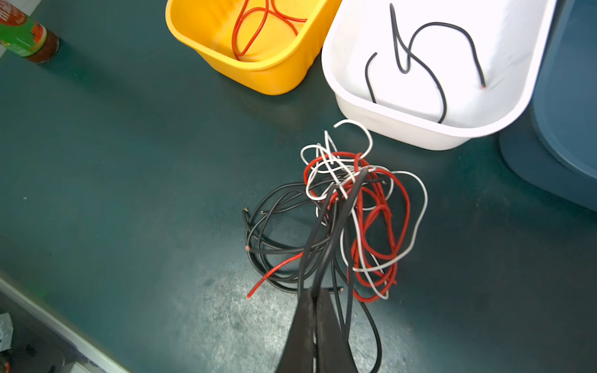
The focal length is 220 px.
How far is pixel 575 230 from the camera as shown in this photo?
0.174m

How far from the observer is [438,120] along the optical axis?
0.702 feet

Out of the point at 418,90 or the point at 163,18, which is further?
the point at 163,18

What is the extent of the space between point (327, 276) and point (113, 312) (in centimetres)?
22.9

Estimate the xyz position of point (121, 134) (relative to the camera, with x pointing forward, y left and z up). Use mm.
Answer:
(304, 227, 64)

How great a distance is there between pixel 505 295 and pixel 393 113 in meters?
0.172

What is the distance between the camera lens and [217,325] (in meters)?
0.229

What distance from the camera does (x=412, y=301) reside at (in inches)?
7.62

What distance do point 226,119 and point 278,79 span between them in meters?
0.084

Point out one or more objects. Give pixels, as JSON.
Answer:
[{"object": "sauce bottle", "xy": [18, 32]}]

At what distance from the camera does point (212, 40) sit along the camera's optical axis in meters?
0.290

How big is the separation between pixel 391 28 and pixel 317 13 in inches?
4.14

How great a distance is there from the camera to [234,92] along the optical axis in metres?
0.280

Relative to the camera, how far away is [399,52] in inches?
9.31

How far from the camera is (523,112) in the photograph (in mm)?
155

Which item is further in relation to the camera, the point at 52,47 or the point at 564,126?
the point at 52,47

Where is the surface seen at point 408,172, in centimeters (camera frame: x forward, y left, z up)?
(21.3, -11.0, 1.3)

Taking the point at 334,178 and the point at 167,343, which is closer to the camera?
the point at 334,178
